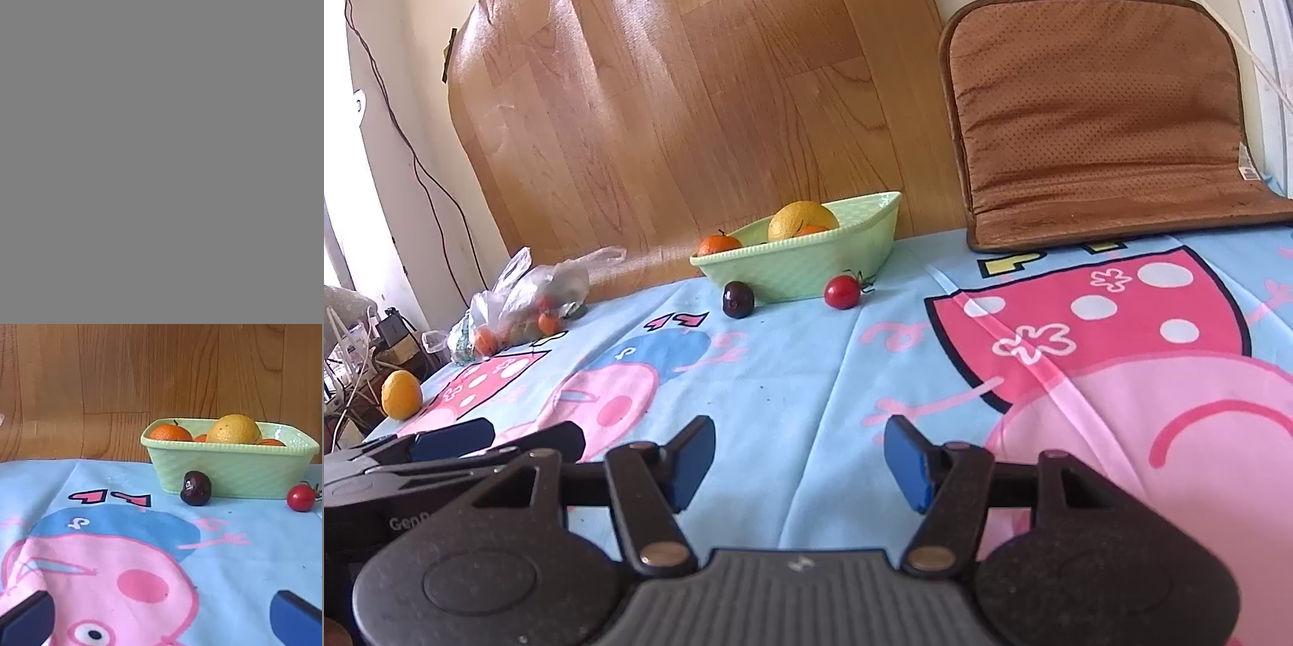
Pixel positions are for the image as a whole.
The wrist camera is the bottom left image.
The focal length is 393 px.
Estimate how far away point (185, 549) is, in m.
0.272
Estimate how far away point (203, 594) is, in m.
0.224
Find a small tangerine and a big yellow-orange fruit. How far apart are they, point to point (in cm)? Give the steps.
Small tangerine: pixel (170, 432), depth ≈ 35.9 cm
Big yellow-orange fruit: pixel (234, 429), depth ≈ 37.6 cm
Gap across the image ≈ 6.4 cm
Depth gap = 37.6 − 35.9 = 1.7 cm
Straight-line distance = √(gap across the image² + depth gap²) = √(6.4² + 1.7²) = 6.6 cm
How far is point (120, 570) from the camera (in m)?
0.246
